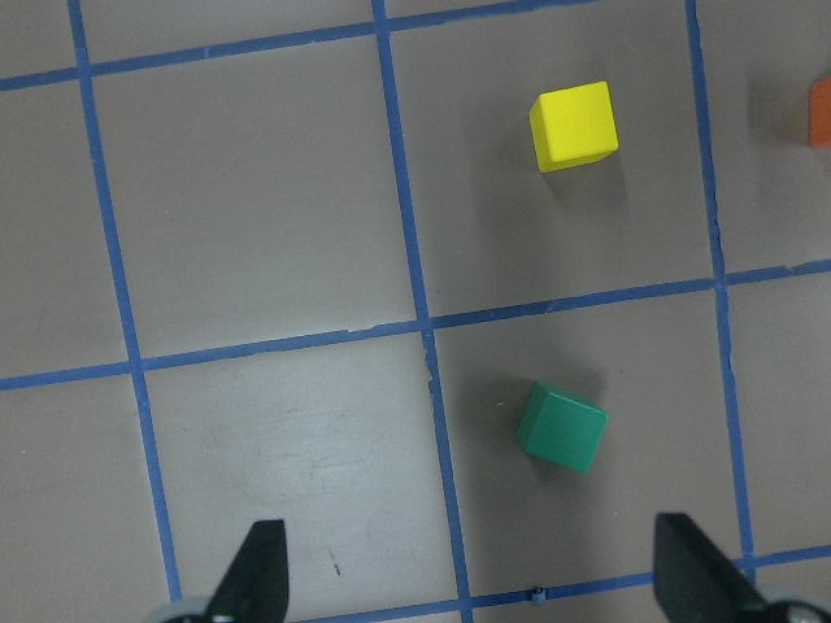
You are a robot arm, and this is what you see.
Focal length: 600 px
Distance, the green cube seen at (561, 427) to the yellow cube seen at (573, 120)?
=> about 0.225 m
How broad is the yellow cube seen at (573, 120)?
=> about 0.059 m
